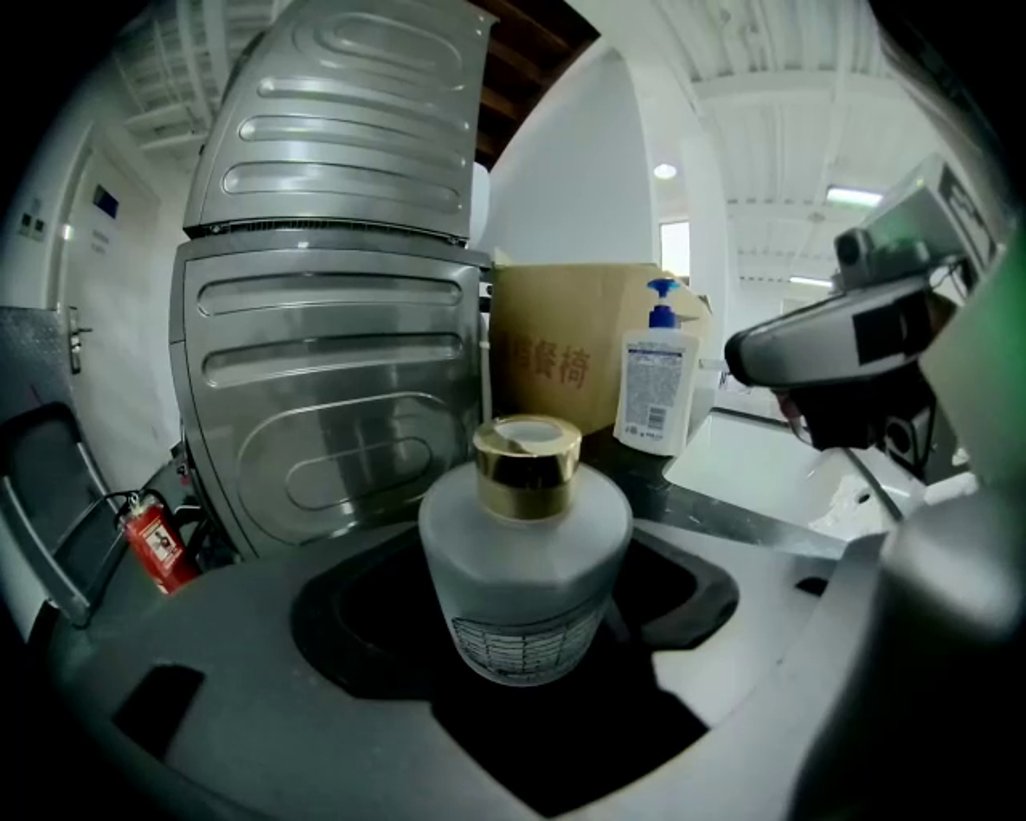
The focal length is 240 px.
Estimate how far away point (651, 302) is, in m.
0.400
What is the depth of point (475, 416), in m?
0.496
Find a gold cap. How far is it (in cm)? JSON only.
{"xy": [529, 454], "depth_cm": 7.4}
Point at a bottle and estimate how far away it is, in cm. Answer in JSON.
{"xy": [661, 358], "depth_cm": 23.1}
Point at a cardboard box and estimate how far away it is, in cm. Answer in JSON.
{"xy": [557, 326], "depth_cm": 54.0}
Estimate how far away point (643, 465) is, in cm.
24.4
